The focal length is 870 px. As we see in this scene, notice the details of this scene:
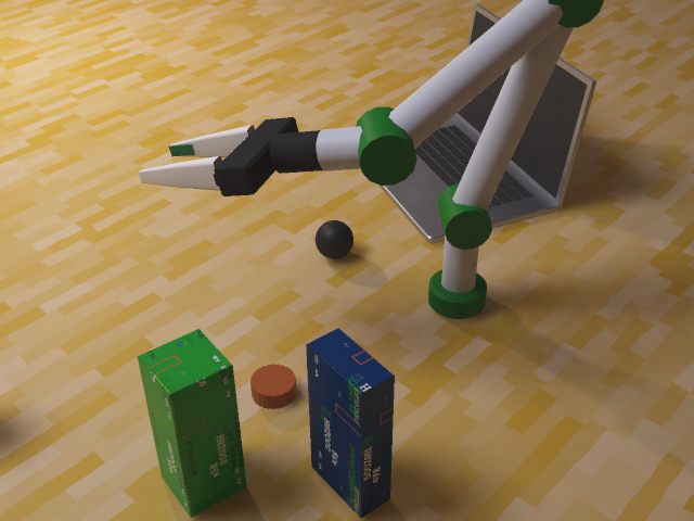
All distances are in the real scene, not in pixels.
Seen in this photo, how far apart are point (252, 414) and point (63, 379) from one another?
0.25 m

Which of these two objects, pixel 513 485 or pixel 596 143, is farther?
pixel 596 143

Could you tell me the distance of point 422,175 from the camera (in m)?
1.46

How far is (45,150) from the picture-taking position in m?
1.56

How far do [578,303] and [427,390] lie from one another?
276mm

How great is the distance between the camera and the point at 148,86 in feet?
5.80

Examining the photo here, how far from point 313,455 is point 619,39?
54.04 inches

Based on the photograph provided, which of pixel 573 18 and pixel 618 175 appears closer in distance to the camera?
pixel 573 18

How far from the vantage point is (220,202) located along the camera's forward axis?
4.644 feet

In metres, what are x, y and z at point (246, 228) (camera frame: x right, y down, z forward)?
(-0.156, -0.050, 1.355)

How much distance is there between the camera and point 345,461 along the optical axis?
2.936 ft

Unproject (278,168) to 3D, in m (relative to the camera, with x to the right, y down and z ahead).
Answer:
(-0.076, -0.101, 0.965)

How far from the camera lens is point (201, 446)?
2.869 feet

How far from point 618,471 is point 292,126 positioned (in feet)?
1.76

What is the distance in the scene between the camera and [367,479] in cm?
88.7

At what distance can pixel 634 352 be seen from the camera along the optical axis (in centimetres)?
112.2

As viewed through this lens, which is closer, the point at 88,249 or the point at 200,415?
the point at 200,415
